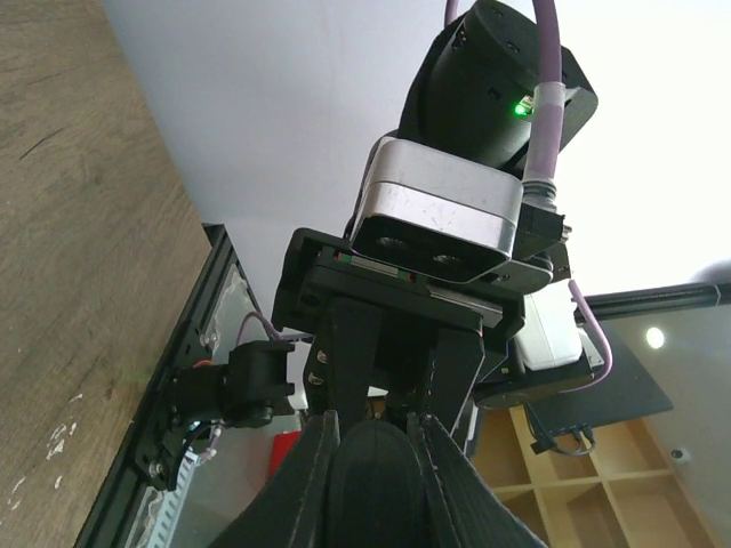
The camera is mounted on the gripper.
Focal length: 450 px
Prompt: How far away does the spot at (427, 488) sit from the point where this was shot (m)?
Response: about 0.063 m

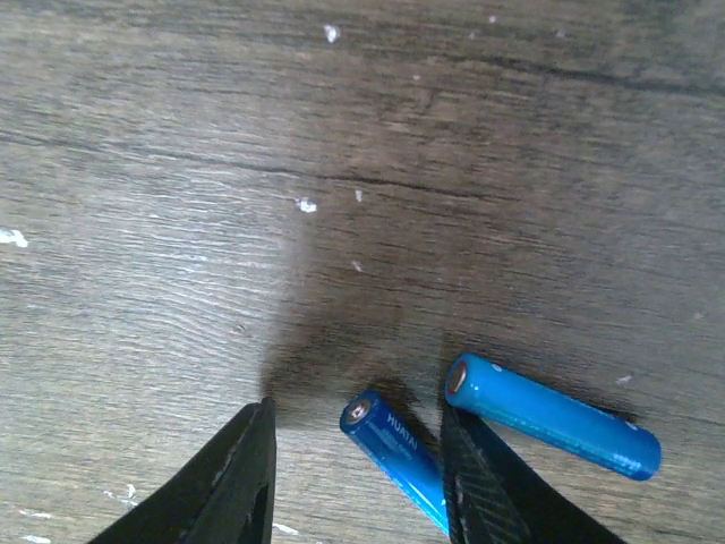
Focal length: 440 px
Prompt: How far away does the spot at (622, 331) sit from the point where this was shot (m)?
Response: about 0.083 m

